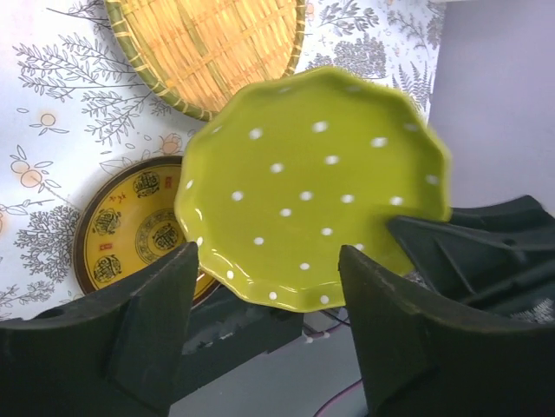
am i right that the plate at <312, 187> is further from camera than the point at <193, 245>
True or false?
true
am i right that the point at <14, 117> is further from camera than the point at <105, 270>
True or false?
false
am i right that the point at <99, 103> is further from camera than the point at <222, 112>
True or false?
true
am i right that the point at <340, 74> is further from camera than the point at <73, 15>
True or false?
false
Please estimate how far the plate at <312, 187> lies from the point at <99, 103>. Report lengths in centimeters. Digits only.
16.7
